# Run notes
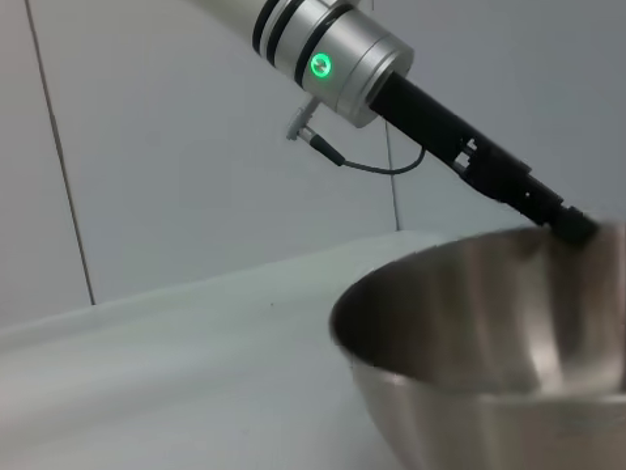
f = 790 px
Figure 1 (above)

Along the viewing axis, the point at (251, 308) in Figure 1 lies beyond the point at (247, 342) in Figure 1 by 115 mm.
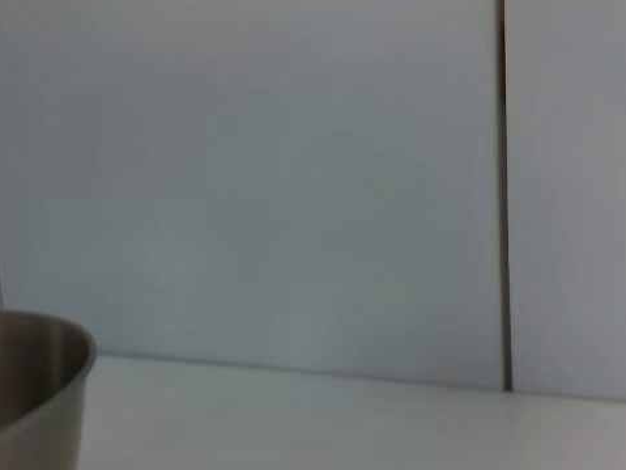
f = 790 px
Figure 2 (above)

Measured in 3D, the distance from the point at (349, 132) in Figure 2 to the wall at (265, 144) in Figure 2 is 57 mm.
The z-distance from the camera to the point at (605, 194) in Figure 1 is 726 mm.
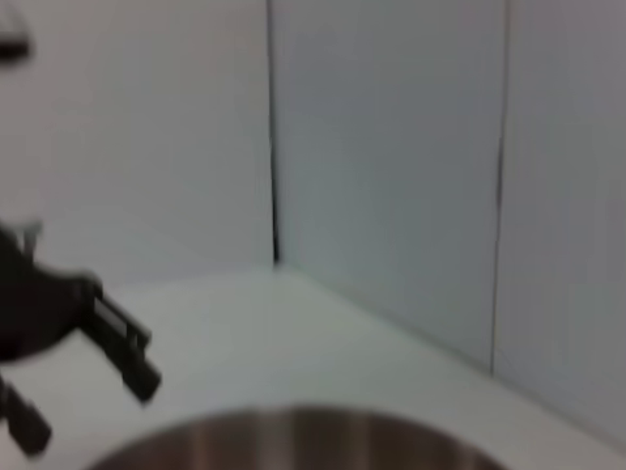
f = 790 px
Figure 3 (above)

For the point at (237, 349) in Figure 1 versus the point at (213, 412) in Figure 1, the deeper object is the point at (237, 349) in Figure 1.
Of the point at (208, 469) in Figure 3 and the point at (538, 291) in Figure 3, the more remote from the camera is the point at (538, 291) in Figure 3.
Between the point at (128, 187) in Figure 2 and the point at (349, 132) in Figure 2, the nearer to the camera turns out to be the point at (349, 132) in Figure 2.
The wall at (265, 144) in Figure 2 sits 502 mm from the camera.
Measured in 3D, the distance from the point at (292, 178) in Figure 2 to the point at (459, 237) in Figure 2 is 110 mm.
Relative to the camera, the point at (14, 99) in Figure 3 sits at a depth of 837 mm.
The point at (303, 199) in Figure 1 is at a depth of 998 mm.
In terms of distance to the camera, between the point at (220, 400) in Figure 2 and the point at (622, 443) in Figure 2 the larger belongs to the point at (220, 400) in Figure 2.
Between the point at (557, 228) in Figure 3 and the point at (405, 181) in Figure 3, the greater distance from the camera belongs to the point at (405, 181) in Figure 3.
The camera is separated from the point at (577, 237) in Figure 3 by 561 mm.
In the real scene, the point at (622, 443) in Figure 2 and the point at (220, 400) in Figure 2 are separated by 233 mm, point to point.
